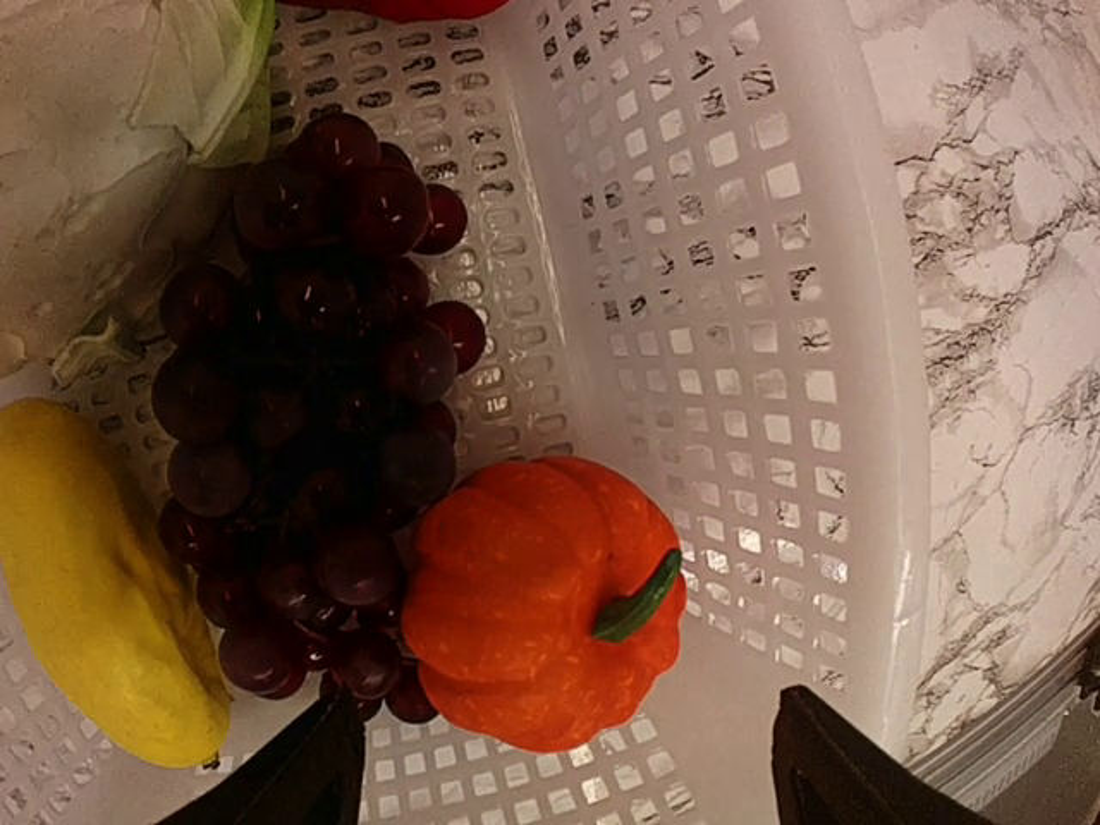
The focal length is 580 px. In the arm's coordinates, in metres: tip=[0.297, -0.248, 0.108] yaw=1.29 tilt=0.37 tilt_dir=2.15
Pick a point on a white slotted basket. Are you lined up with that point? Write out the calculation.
White slotted basket: pixel (681, 258)
Going straight down, the gripper lands at: (535, 649)
Gap right in the picture ≈ 0.042 m
Gap up in the picture ≈ 0.085 m
Picture right, in the arm's axes = (cos(yaw), sin(yaw)) = (cos(1.29), sin(1.29)) = (0.277, 0.961)
Picture up, in the arm's axes = (-sin(yaw), cos(yaw)) = (-0.961, 0.277)
Move = gap right × picture right + gap up × picture up = 0.042 × (0.277, 0.961) + 0.085 × (-0.961, 0.277) = (-0.070, 0.064) m
Target = tip + move = (0.297, -0.248) + (-0.070, 0.064) = (0.227, -0.184) m
Length of the move = √((-0.070)² + 0.064²) = 0.095 m
Lined up (within 0.02 m)? 0.095 ≥ 0.02, so no
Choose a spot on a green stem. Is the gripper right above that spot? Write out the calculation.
Green stem: pixel (624, 617)
Going straight down, the gripper lands at: (535, 649)
Gap right in the picture ≈ 0.022 m
Gap up in the picture ≈ 0.003 m
Picture right, in the arm's axes = (cos(yaw), sin(yaw)) = (cos(1.29), sin(1.29)) = (0.277, 0.961)
Picture up, in the arm's axes = (-sin(yaw), cos(yaw)) = (-0.961, 0.277)
Move = gap right × picture right + gap up × picture up = 0.022 × (0.277, 0.961) + 0.003 × (-0.961, 0.277) = (0.003, 0.022) m
Target = tip + move = (0.297, -0.248) + (0.003, 0.022) = (0.300, -0.226) m
Length of the move = √(0.003² + 0.022²) = 0.022 m
Lined up (within 0.02 m)? 0.022 ≥ 0.02, so no
